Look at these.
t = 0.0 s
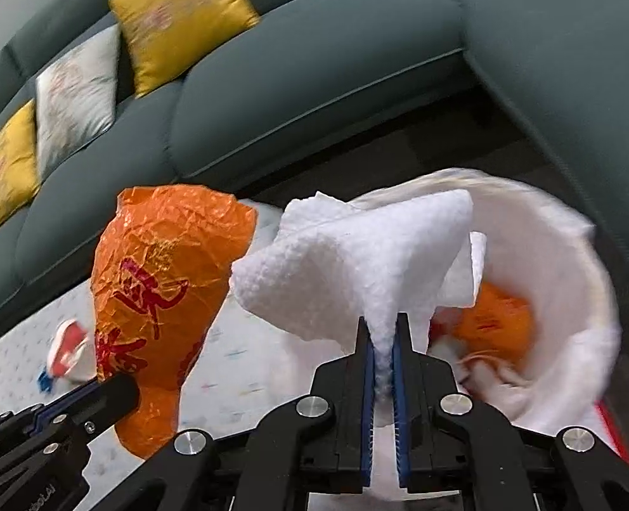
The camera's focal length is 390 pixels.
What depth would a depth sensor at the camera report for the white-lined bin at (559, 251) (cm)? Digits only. 26.7
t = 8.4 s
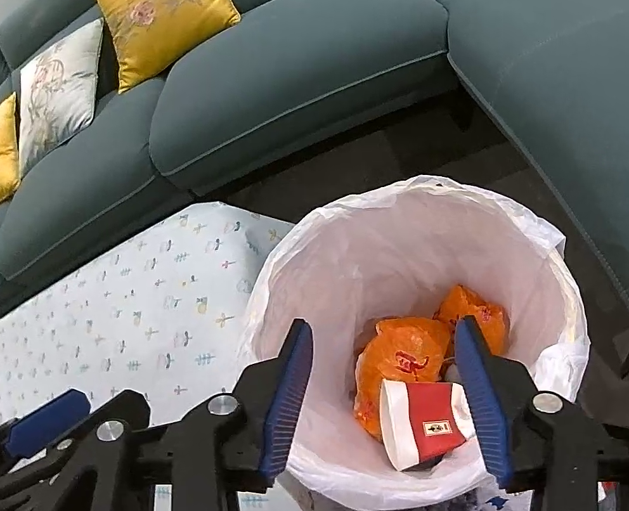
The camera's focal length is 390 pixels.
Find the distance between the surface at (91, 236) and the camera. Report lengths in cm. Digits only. 90.9
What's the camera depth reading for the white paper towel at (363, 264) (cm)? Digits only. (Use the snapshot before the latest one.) 12.3
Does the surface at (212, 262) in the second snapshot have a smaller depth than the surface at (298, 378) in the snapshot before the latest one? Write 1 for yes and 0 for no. 0
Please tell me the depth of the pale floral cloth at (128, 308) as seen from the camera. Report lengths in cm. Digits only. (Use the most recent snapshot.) 43.1
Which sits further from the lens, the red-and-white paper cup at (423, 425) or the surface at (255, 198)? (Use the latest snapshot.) surface at (255, 198)
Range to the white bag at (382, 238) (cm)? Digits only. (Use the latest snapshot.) 37.1
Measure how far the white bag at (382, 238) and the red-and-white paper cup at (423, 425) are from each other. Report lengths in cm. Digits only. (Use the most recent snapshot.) 18.2
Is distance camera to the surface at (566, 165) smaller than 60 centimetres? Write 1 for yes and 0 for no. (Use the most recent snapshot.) 1
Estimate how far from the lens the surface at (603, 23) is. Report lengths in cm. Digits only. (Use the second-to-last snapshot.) 42.4
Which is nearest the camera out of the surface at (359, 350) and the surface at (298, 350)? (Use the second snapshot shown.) surface at (298, 350)
